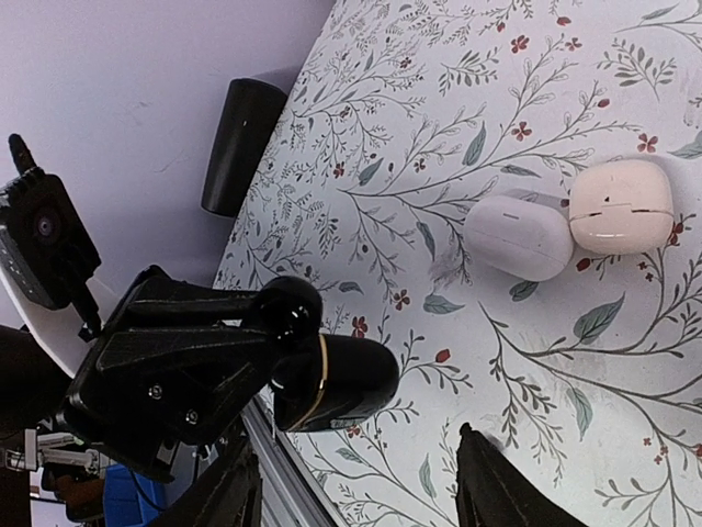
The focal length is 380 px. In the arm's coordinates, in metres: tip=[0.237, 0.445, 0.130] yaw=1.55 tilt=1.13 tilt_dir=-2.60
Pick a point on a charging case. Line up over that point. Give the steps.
Charging case: pixel (620, 198)
Where the gripper would land: (533, 423)
Gap right in the image ≈ 0.073 m
Gap up in the image ≈ 0.089 m
Image right, in the arm's axes = (cos(yaw), sin(yaw)) = (cos(1.55), sin(1.55)) = (0.021, 1.000)
Image up, in the arm's axes = (-sin(yaw), cos(yaw)) = (-1.000, 0.021)
Move = gap right × image right + gap up × image up = 0.073 × (0.021, 1.000) + 0.089 × (-1.000, 0.021) = (-0.087, 0.075) m
Target = tip + move = (0.237, 0.445) + (-0.087, 0.075) = (0.150, 0.520) m
Length of the move = √((-0.087)² + 0.075²) = 0.115 m
Lined up before moving (within 0.02 m)? 0.115 ≥ 0.02, so no
